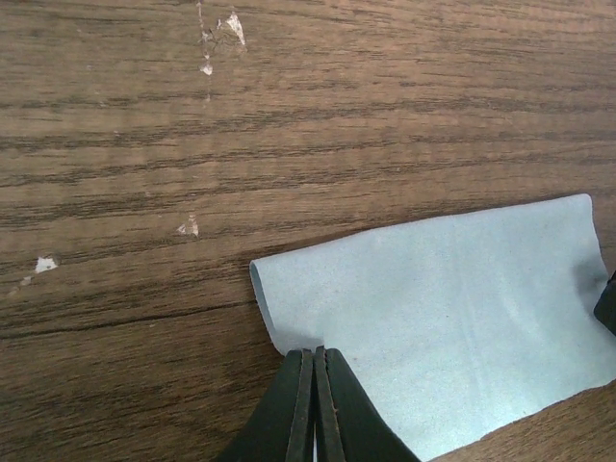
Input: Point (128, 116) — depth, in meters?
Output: The camera is 0.100 meters from point (128, 116).
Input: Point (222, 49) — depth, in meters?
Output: The camera is 0.113 meters from point (222, 49).
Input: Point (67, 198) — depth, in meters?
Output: The camera is 0.092 meters from point (67, 198).
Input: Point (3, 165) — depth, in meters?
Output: The camera is 0.089 meters from point (3, 165).
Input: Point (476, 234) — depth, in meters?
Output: The camera is 0.128 meters from point (476, 234).
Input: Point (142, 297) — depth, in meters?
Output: The camera is 0.093 meters from point (142, 297).
